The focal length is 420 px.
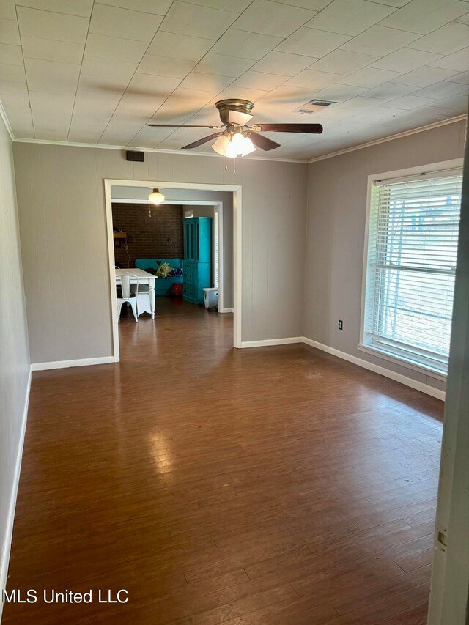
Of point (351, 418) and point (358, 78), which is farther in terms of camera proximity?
point (351, 418)

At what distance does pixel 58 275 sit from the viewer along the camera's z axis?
4758 millimetres

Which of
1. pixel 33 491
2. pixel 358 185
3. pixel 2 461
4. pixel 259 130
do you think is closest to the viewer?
pixel 2 461

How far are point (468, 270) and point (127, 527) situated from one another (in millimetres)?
2281

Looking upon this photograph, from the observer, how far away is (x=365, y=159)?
4.68m

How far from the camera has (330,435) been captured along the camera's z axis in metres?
3.27

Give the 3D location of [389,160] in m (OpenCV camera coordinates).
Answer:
(1.59, -1.56, 4.35)

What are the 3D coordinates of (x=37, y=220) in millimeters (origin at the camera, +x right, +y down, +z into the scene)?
(-2124, -989, 4586)

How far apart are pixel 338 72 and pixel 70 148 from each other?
10.3ft

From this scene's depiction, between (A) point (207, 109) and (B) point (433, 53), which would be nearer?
(B) point (433, 53)

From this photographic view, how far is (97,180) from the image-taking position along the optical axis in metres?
4.79

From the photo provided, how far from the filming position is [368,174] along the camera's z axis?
465 centimetres

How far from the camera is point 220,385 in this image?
14.4ft

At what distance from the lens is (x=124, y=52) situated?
2.34 m

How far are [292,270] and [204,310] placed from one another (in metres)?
3.18

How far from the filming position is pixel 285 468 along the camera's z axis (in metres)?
2.81

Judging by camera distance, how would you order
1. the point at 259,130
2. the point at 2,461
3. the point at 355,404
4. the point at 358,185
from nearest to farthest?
1. the point at 2,461
2. the point at 259,130
3. the point at 355,404
4. the point at 358,185

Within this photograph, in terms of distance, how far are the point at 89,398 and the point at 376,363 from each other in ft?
10.0

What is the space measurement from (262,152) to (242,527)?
14.0ft

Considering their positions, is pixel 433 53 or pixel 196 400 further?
pixel 196 400

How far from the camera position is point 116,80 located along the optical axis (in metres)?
2.76

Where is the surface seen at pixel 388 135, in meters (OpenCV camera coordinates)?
(1.55, -1.77, 4.27)

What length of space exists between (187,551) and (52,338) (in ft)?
11.2
